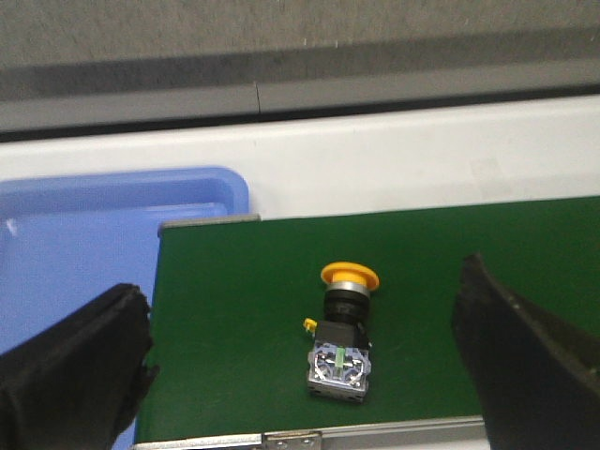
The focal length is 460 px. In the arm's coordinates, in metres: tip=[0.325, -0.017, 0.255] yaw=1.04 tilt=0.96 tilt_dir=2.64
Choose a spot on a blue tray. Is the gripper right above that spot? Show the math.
Blue tray: pixel (78, 234)
Going straight down, the gripper lands at: (302, 441)
Error right in the picture ≈ -0.201 m
Error up in the picture ≈ 0.172 m
Picture right, in the arm's axes = (cos(yaw), sin(yaw)) = (cos(1.04), sin(1.04)) = (0.506, 0.862)
Picture up, in the arm's axes = (-sin(yaw), cos(yaw)) = (-0.862, 0.506)
Move = error right × picture right + error up × picture up = -0.201 × (0.506, 0.862) + 0.172 × (-0.862, 0.506) = (-0.250, -0.086) m
Goal = tip + move = (0.325, -0.017) + (-0.250, -0.086) = (0.075, -0.103) m
Length of the move = √((-0.250)² + (-0.086)²) = 0.264 m
Lined up (within 0.02 m)? 0.264 ≥ 0.02, so no
